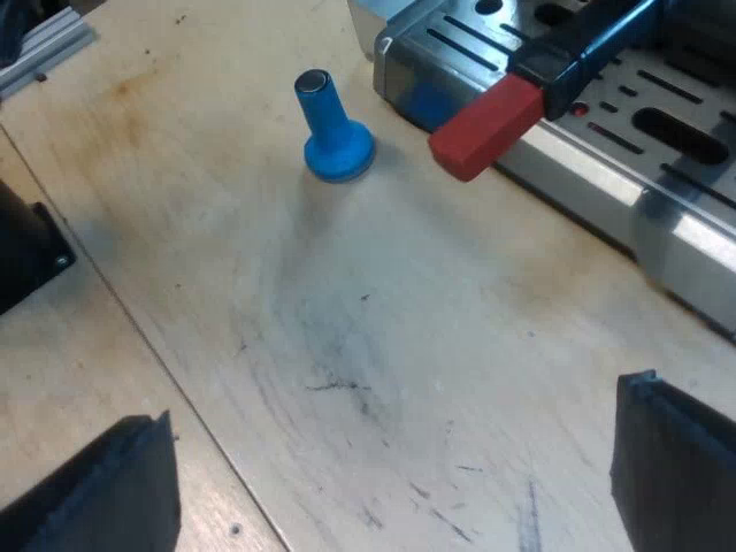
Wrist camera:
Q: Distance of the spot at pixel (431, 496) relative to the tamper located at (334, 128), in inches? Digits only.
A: 9.7
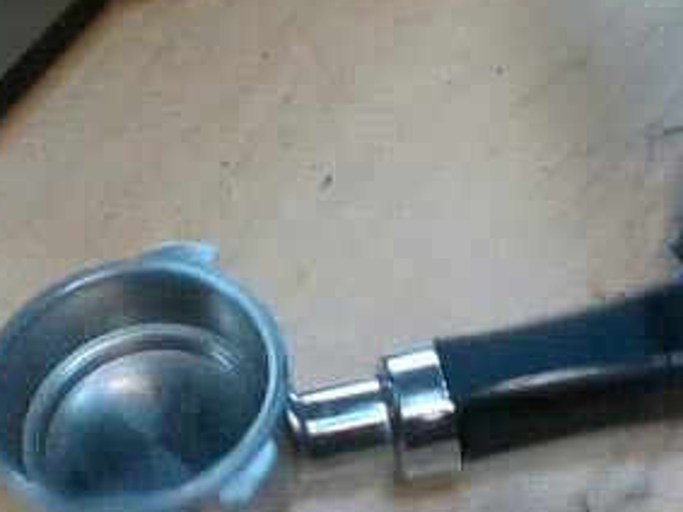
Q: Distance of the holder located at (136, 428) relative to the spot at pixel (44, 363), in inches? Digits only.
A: 0.9
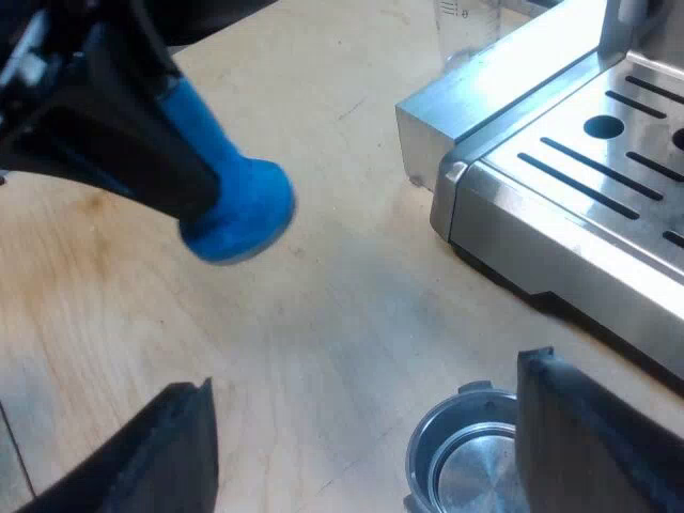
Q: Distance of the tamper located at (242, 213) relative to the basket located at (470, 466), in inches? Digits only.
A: 5.2
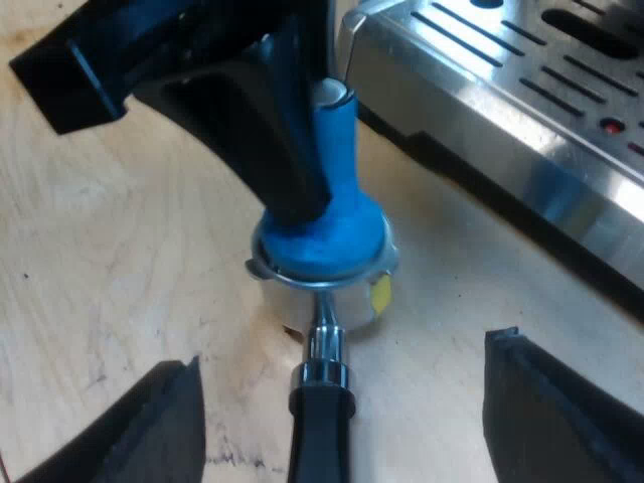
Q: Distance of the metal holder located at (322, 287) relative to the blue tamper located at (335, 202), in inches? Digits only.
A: 1.3
